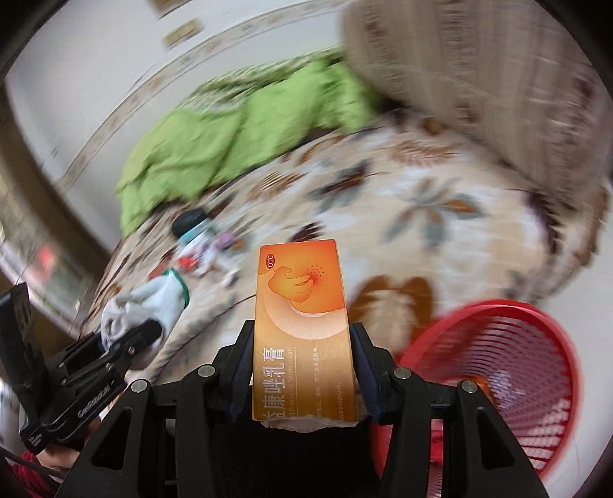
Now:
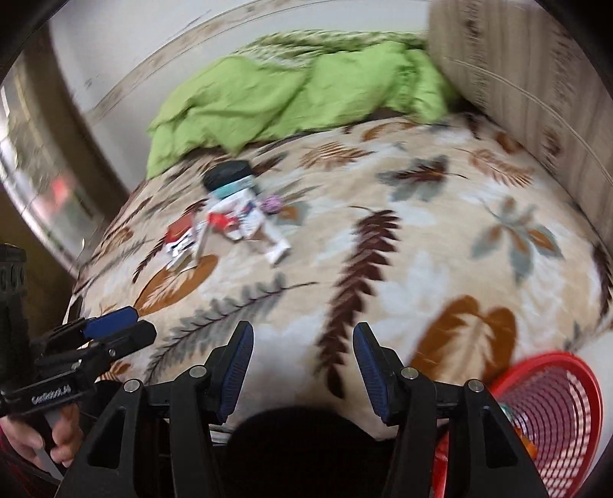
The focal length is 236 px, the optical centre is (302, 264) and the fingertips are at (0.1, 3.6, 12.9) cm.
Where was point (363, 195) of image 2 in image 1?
[294, 215]
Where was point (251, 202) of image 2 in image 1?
[206, 243]
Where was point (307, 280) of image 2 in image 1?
[252, 293]
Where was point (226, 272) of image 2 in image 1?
[196, 301]
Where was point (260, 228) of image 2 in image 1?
[213, 263]
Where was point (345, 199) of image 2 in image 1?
[281, 222]
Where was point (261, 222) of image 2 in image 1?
[214, 257]
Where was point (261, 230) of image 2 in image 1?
[214, 264]
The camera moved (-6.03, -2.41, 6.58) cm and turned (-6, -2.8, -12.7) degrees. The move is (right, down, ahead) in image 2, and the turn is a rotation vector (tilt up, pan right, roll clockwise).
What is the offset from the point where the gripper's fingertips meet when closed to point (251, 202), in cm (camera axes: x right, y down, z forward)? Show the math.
Match in image 1: (206, 243)
Lens distortion: too large to triangulate
Depth ≈ 31.7 cm
Right of the camera ≈ -7.2 cm
Down from the camera ≈ -8.6 cm
Offset = (right, down, depth) − fingertips = (-7.2, -8.6, 31.7) − (0.1, 3.6, 12.9) = (-7.3, -12.2, 18.8) cm
Between the fingers? no
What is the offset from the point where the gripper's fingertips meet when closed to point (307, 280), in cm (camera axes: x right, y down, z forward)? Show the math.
Match in image 1: (252, 293)
Lens distortion: small
With the camera's turn undone = (252, 293) rotated by (6, 2.8, 12.7) degrees = (262, 258)
Shift in x = 262 − 307 = -45 px
Pixels from centre = 262 − 302 = -40 px
Depth = (focal length × move right − pixels from centre × move ahead) ÷ shift = (236 × (-6.03) − (-40) × 6.58) ÷ (-45) = (-1423.08 − (-263.2)) ÷ (-45) = -1159.88 ÷ (-45) = 25.8 cm
Right of the camera = (x − centre x) × depth ÷ focal length = (307 − 302) × 25.8 ÷ 236 = 0.5 cm
Down from the camera = (y − centre y) × depth ÷ focal length = (280 − 264) × 25.8 ÷ 236 = 1.7 cm
Offset = (right, down, depth) − fingertips = (0.5, 1.7, 25.8) − (0.1, 3.6, 12.9) = (0.4, -1.9, 12.9) cm
Between the fingers? no
